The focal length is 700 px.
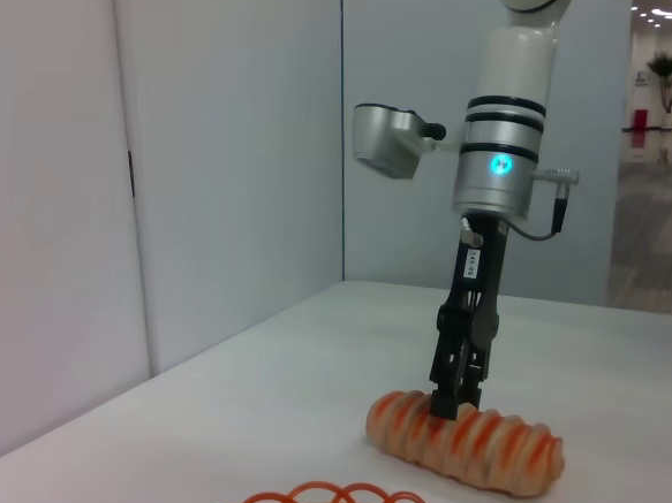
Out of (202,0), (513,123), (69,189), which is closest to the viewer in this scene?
(513,123)

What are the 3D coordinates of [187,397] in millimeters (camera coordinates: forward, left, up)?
(616, 131, -129)

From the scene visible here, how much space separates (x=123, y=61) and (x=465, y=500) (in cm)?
43.8

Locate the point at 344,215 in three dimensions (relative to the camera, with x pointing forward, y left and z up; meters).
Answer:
(0.994, -0.011, 0.051)

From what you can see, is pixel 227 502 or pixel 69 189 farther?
pixel 69 189

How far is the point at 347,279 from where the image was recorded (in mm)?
1010

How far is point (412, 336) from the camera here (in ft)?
2.467

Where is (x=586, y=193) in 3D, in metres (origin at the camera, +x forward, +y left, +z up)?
(0.934, -0.327, 0.076)

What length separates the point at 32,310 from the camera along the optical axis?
53.3 centimetres

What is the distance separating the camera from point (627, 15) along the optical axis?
0.886 m

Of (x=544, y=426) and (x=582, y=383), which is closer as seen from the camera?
(x=544, y=426)

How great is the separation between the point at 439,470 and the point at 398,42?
0.626 meters

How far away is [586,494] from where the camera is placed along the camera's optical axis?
0.454 metres

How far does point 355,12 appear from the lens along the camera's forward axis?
3.099 feet

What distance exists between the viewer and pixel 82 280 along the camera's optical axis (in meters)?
0.572

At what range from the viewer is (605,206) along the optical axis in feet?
3.056

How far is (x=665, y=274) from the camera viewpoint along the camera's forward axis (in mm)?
2763

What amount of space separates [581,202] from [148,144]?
22.87 inches

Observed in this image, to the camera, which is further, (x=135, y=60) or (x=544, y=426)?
(x=135, y=60)

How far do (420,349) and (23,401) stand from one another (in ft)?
1.218

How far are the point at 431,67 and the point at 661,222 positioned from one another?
3.048m

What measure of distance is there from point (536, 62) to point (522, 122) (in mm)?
42

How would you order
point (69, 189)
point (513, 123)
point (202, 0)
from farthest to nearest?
point (202, 0) > point (69, 189) > point (513, 123)
